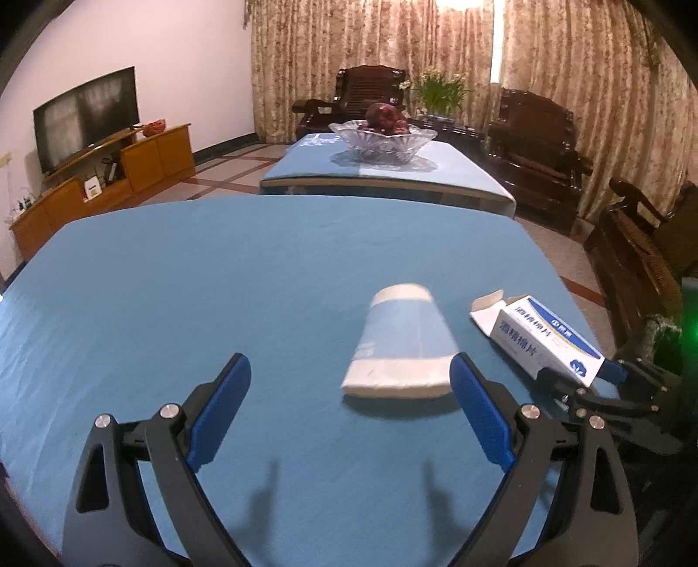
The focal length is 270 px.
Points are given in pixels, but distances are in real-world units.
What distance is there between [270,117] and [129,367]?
3.77m

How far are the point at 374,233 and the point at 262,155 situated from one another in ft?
9.40

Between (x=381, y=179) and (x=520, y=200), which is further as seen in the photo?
(x=520, y=200)

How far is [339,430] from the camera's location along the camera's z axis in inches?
6.25

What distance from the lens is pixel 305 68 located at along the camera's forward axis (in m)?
2.35

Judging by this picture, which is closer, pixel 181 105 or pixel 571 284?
pixel 571 284

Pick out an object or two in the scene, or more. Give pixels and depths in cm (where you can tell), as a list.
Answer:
- television (84, 116)
- box (545, 336): 16.7 cm
- glass fruit bowl (382, 138)
- cup (401, 345): 16.9 cm

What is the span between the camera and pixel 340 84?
7.116ft

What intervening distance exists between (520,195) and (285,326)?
1.92 metres

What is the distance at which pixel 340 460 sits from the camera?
143 millimetres

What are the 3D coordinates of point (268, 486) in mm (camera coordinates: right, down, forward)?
(-51, 122, 126)

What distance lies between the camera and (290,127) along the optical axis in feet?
9.73

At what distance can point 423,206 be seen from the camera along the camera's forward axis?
0.41 meters

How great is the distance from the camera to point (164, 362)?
186 mm

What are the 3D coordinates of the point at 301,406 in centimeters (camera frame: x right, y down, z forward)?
(-3.4, 8.3, 17.1)

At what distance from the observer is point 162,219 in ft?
1.28

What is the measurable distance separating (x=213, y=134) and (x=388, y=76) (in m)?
2.21

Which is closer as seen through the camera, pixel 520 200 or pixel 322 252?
pixel 322 252
